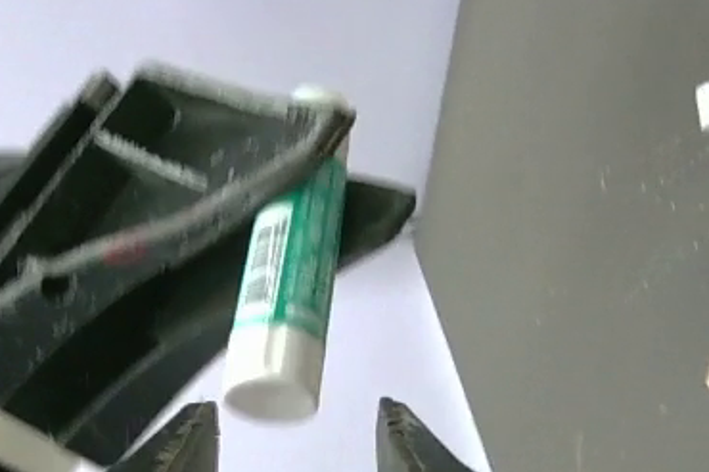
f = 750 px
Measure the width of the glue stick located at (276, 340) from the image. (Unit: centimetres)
Roughly 1.8 centimetres.

